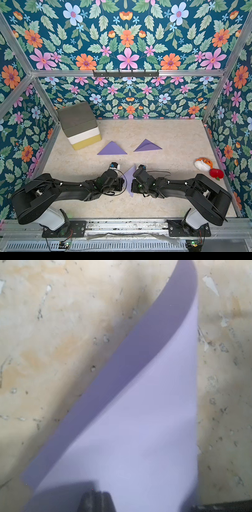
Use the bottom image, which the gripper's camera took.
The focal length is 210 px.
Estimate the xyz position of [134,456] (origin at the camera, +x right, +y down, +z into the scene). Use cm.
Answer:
(0.3, 3.2, 10.3)

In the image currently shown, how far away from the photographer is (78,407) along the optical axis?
0.321 feet

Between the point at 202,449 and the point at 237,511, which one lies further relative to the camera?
the point at 202,449

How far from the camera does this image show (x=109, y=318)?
117 mm

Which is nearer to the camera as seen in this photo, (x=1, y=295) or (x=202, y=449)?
(x=1, y=295)

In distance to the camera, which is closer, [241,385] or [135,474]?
[135,474]

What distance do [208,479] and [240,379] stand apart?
0.256 feet

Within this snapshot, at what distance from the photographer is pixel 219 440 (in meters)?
0.15

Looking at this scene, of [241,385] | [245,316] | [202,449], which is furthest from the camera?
[245,316]

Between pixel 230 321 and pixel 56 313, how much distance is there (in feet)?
0.47

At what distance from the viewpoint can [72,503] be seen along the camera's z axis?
8.6cm

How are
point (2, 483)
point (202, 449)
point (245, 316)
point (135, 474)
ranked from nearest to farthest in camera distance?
point (2, 483), point (135, 474), point (202, 449), point (245, 316)

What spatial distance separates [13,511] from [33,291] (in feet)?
0.30

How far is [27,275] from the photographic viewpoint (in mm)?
95

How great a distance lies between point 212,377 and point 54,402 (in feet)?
0.37

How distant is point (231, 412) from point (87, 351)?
0.12m

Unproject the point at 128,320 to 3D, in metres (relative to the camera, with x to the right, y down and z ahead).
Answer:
(0.000, -0.036, 0.124)

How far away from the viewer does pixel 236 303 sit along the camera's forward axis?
0.19 m

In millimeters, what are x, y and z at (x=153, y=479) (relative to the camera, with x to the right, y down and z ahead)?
(13, 44, 108)

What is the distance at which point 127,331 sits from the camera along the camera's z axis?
0.12 meters

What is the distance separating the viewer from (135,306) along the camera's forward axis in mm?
128

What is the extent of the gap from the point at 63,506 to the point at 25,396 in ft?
0.15

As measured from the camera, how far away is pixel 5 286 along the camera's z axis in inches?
3.51
